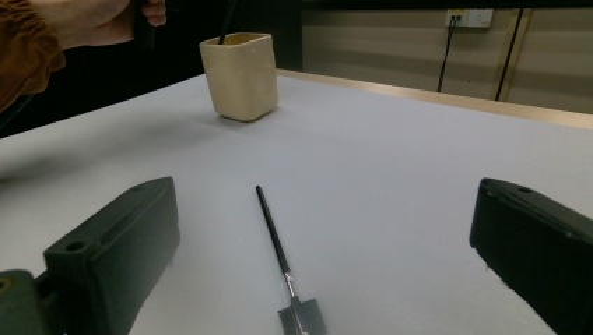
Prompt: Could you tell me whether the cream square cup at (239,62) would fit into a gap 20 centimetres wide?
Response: Yes

